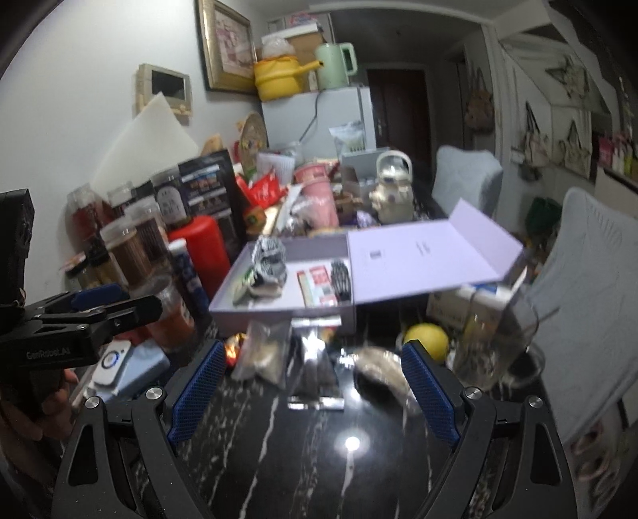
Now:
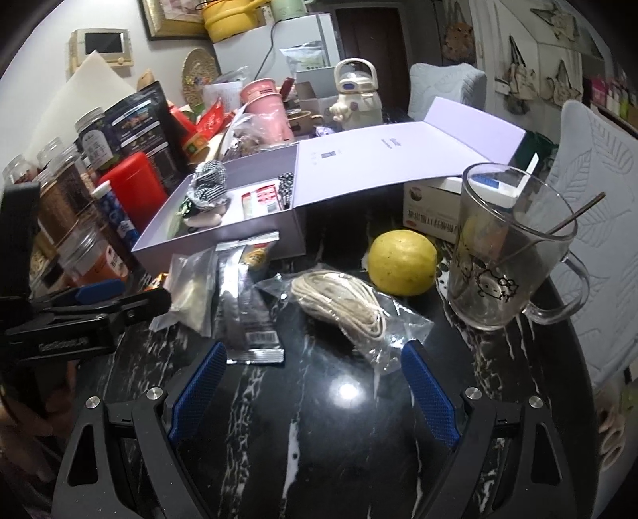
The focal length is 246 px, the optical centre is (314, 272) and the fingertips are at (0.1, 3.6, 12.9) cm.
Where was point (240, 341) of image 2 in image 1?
[315, 393]
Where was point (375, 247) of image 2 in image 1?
[408, 335]
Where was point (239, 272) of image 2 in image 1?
[317, 346]
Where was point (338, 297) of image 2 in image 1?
[386, 368]
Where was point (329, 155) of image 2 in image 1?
[376, 256]
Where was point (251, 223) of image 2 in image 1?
[321, 309]
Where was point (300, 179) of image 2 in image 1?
[355, 277]
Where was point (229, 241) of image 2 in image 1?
[302, 319]
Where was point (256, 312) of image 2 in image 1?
[329, 375]
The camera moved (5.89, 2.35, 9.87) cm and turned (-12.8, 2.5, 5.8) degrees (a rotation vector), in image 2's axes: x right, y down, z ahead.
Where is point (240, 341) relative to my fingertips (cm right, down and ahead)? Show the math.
In image 1: (315, 393)
Lens distortion: too large to triangulate
Estimated depth ~ 18.6 cm
Right of the camera ~ -5.9 cm
Down from the camera ~ 5.5 cm
Offset = (right, down, depth) - fingertips = (-5.9, 5.5, 18.6) - (0.1, 3.6, 12.9) = (-6.0, 1.9, 5.7) cm
Is that point where the fingertips would close? no
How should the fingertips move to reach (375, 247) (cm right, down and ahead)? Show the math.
In image 1: (408, 335)
Lens distortion: too large to triangulate
Estimated depth ~ 19.2 cm
Right of the camera = (x - centre x) * depth / focal length = (375 - 314) * 19.2 / 246 = 4.8 cm
Down from the camera = (y - centre y) * depth / focal length = (247 - 272) * 19.2 / 246 = -2.0 cm
Offset = (right, down, depth) - fingertips = (4.8, -2.0, 19.2) - (0.1, 3.6, 12.9) = (4.7, -5.6, 6.3) cm
Is that point where the fingertips would close? no
